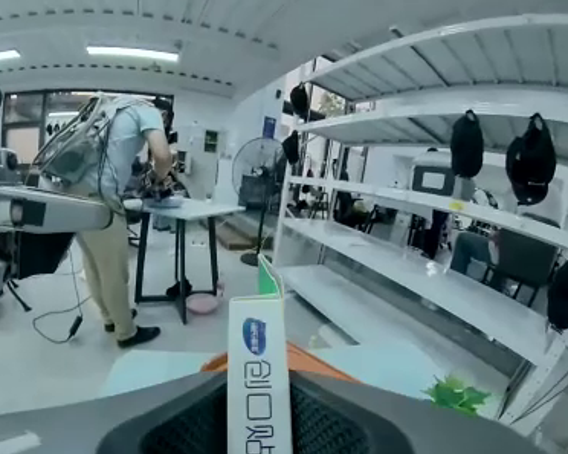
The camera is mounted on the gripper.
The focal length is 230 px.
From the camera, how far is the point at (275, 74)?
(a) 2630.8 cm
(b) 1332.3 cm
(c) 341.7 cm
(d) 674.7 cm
c
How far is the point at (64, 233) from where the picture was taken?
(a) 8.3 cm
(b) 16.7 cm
b
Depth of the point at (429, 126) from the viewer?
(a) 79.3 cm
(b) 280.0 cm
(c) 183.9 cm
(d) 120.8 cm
d
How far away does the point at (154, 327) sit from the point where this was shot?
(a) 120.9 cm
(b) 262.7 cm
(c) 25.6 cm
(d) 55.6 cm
a
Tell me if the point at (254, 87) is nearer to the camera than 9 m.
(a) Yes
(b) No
a
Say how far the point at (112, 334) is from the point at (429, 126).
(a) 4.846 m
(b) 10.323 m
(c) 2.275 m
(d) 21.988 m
c
